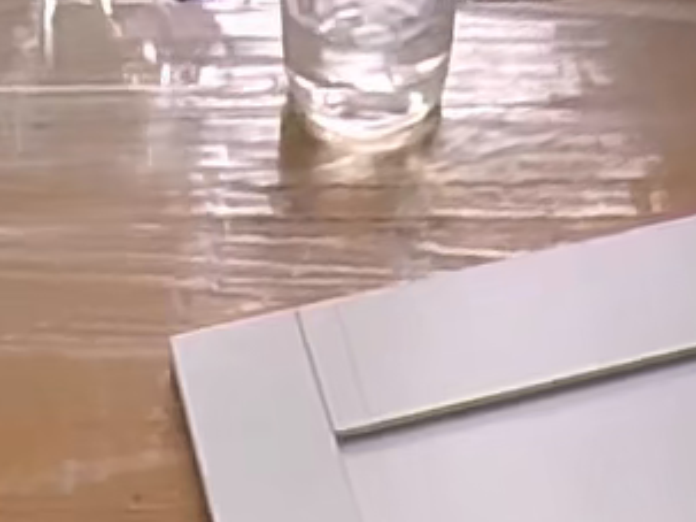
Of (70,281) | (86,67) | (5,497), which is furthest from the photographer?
(86,67)

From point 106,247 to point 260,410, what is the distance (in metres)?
0.081

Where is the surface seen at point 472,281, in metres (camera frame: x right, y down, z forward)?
(0.038, 0.006, 0.423)

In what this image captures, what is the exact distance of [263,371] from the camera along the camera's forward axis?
39.5cm

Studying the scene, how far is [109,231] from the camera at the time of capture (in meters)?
0.434

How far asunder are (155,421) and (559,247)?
0.139 meters

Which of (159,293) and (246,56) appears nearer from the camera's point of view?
(159,293)

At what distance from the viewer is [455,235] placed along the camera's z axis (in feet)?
1.456

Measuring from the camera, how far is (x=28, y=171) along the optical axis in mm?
448

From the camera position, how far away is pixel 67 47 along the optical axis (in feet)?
1.564

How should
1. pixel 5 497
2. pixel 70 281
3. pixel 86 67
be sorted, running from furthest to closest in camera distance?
1. pixel 86 67
2. pixel 70 281
3. pixel 5 497

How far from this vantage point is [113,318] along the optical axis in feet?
1.365

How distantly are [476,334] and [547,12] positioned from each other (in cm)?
14.0

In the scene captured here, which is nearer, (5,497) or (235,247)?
(5,497)

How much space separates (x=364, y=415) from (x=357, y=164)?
10.0 cm

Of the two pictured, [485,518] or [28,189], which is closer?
[485,518]

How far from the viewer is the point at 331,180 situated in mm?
454

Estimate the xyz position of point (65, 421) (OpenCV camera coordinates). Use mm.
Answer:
(-84, 48, 398)

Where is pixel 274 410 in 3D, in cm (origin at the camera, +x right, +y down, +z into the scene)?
(-2.1, 4.3, 39.0)

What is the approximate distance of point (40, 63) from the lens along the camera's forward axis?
1.553 feet

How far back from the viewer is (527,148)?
46.3cm

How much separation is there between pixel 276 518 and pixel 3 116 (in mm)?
179

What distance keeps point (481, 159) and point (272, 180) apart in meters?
0.071
